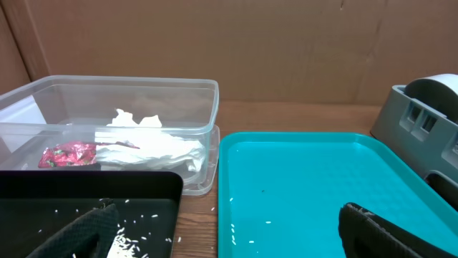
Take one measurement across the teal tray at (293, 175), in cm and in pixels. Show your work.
True size: about 30.2 cm
Edge pixels: (219, 195), (438, 195)
Apparent size = 438 - 219 = 219 px
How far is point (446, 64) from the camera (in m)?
0.563
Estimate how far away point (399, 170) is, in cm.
37.2
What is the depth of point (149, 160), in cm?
31.3
